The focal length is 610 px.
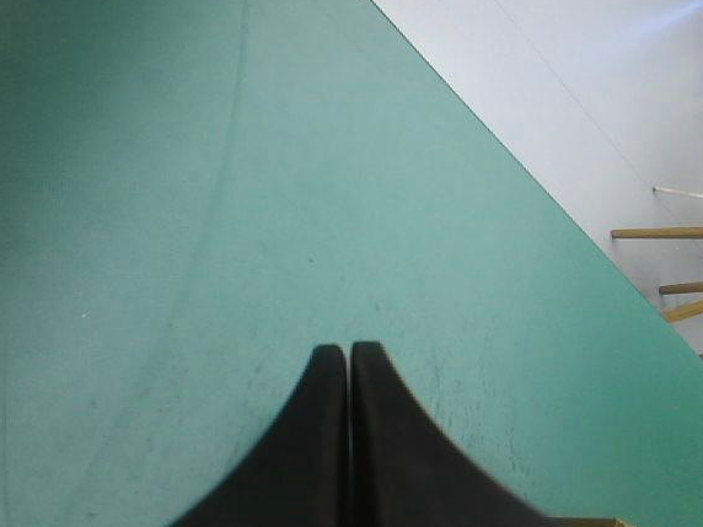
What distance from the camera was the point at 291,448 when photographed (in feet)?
0.268

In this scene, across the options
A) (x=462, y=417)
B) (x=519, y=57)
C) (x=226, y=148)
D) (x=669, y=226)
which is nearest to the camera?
(x=226, y=148)

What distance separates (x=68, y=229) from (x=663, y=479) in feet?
2.173

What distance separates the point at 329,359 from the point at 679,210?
2882mm

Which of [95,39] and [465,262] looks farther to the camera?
[465,262]

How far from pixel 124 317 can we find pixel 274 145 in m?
0.159

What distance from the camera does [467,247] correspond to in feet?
1.778

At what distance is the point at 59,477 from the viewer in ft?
0.960

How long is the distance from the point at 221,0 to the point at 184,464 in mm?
301

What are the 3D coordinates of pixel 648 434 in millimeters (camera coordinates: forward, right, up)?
(689, 324, -186)

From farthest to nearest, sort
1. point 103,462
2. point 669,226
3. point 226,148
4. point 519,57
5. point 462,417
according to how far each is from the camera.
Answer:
point 669,226 → point 519,57 → point 462,417 → point 226,148 → point 103,462

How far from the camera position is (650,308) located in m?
0.764

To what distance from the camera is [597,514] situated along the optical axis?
1.933 ft

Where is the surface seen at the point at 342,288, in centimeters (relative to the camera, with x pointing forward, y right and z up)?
(43.4, -0.7, -1.7)

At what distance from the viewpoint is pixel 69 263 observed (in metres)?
0.313

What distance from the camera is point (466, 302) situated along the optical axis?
20.65 inches

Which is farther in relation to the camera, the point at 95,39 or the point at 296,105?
the point at 296,105

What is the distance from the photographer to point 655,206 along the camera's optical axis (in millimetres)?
2485

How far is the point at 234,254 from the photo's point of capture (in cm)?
37.9

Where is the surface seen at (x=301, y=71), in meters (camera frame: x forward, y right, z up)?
(0.450, -0.037, 0.144)

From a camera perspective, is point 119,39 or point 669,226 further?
point 669,226

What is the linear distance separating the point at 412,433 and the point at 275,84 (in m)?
0.383

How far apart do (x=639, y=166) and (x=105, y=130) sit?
8.201 feet
